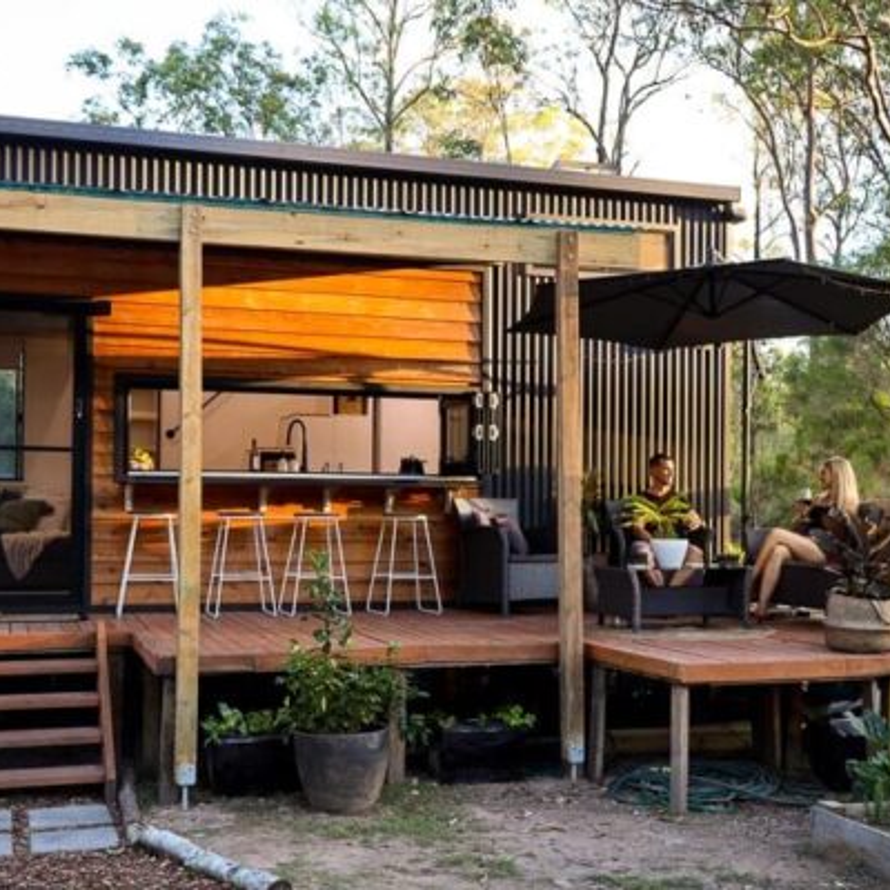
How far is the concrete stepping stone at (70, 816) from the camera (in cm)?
480.5
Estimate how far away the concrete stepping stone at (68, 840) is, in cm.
448.8
